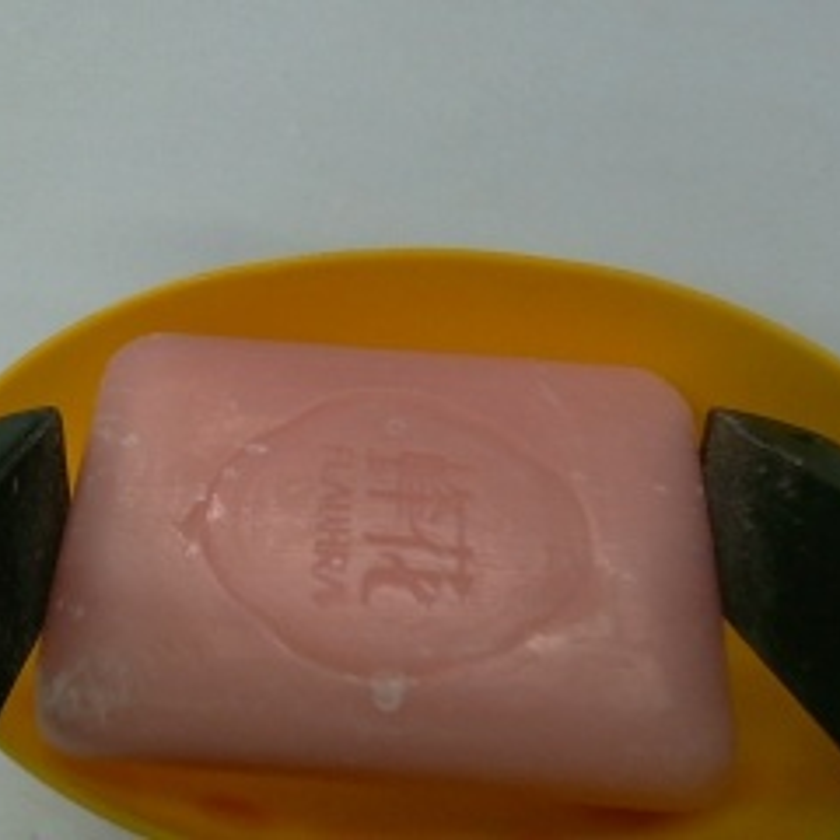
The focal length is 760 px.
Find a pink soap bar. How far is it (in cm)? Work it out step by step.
Location: (390, 579)
Endpoints: (380, 769), (417, 355)
Span in pixels = √((417 − 380)² + (769 − 355)²) = 416 px
True span ≈ 4.2 cm
Depth = focal length × true span ÷ span in pixels = 760 × 4.2 ÷ 416 = 7.7 cm
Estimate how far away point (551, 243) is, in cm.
16.4
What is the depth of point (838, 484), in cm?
7.1
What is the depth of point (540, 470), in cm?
7.8
